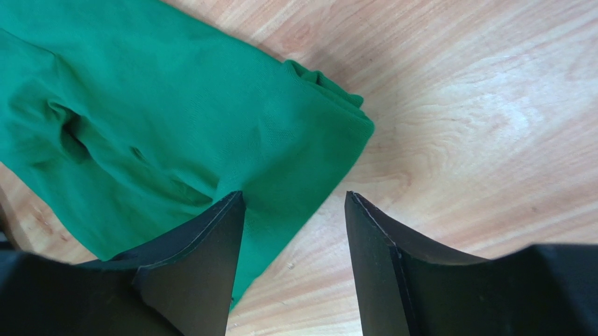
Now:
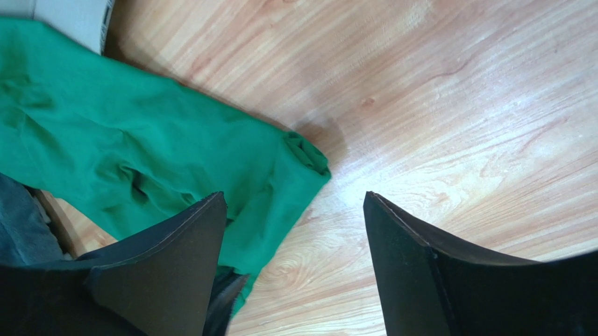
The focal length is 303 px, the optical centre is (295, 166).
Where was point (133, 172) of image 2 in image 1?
[68, 113]
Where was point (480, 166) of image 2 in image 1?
[566, 61]
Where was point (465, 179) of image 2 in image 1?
[537, 88]
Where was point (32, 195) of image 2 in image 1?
out of view
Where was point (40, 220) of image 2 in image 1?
out of view
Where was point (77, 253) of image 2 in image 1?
[13, 232]
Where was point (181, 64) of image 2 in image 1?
out of view
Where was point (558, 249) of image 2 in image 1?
out of view
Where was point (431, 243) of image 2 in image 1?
on the gripper
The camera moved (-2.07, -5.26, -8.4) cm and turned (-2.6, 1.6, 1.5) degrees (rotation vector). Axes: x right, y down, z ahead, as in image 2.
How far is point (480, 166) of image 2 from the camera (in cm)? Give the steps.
Same point in image 1: (566, 61)
Lens distortion: small
Without the rotation = (566, 61) rotated by (2.6, -1.6, -1.5) degrees = (553, 41)
Parallax in y = 41 - 166 = -125 px
Pixels from centre = 41 - 166 = -125 px
Depth = (focal length * move down - pixels from centre * move ahead) / parallax = (303 * (-5.26) - (-125) * (-8.4)) / (-125) = (-1593.78 - 1050) / (-125) = -2643.78 / (-125) = 21.2 cm
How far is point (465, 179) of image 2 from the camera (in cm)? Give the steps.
Same point in image 1: (537, 88)
Lens distortion: small
Without the rotation = (537, 88) rotated by (2.6, -1.6, -1.5) degrees = (524, 69)
Parallax in y = 69 - 179 = -110 px
Pixels from centre = 69 - 166 = -97 px
Depth = (focal length * move down - pixels from centre * move ahead) / parallax = (303 * (-5.26) - (-97) * (-8.4)) / (-110) = (-1593.78 - 814.8) / (-110) = -2408.58 / (-110) = 21.9 cm
